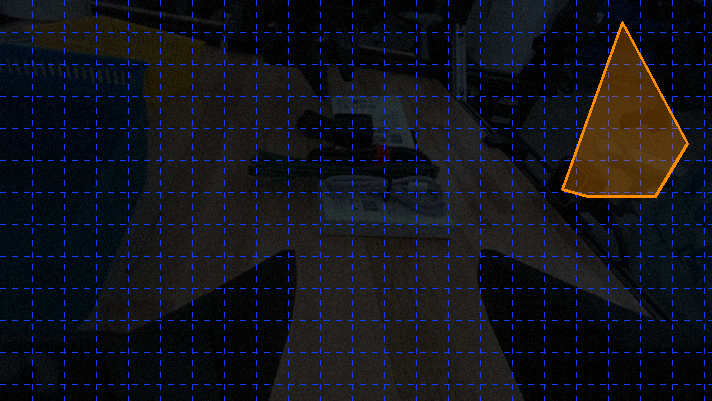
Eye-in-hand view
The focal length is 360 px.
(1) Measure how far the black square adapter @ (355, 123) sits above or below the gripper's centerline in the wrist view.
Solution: up: 0.4 cm
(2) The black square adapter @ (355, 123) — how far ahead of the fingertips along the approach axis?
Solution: 29.9 cm
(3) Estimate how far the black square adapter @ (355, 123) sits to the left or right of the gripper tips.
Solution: left: 1.5 cm
